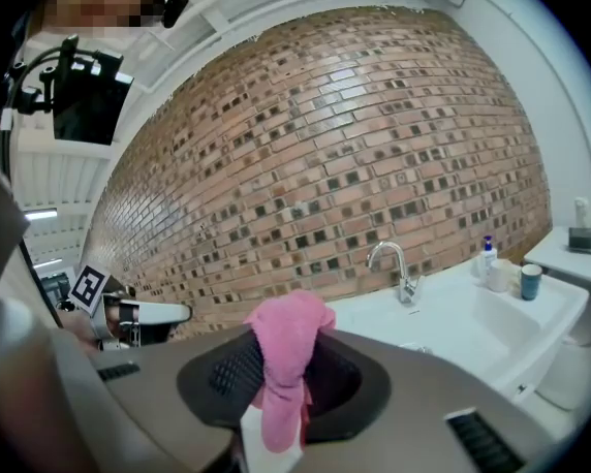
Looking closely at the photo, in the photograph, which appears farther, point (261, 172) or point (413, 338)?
point (261, 172)

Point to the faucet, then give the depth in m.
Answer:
(405, 290), 0.499 m

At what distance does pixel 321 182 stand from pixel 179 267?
98.1 cm

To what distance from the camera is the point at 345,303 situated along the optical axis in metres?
0.62

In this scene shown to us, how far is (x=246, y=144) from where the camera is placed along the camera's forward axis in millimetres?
655

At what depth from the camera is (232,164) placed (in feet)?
2.23

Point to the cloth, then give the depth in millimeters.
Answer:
[287,353], 76 millimeters

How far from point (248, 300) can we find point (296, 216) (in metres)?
0.49

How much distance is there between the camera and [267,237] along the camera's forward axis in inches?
26.85

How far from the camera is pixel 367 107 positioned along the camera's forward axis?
20.71 inches

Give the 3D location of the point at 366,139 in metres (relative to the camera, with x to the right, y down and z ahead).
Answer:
(0.286, -0.389, 0.547)

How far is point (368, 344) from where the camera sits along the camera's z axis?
63 mm

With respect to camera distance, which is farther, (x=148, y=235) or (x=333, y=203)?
(x=148, y=235)

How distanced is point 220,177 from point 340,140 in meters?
0.58

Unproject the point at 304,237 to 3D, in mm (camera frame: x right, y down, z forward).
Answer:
(37, 2, 646)

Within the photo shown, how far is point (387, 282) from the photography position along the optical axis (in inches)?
23.25

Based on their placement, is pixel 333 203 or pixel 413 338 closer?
pixel 413 338

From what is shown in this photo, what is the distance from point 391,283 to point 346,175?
0.48 m

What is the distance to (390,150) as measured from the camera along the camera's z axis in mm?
531
